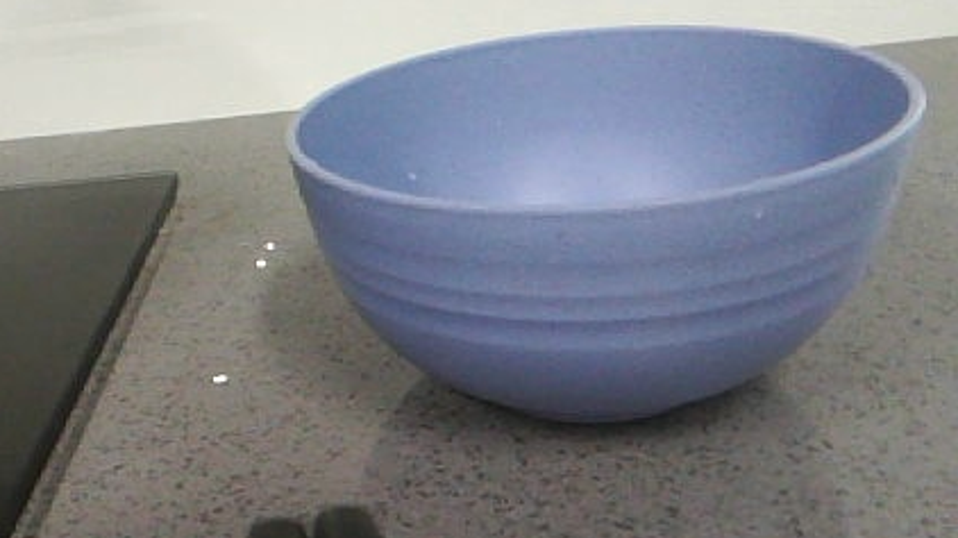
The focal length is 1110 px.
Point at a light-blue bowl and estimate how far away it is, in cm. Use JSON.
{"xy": [595, 225], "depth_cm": 21.2}
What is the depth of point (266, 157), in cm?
50.4
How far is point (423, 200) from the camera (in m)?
0.226
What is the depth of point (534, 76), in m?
0.346
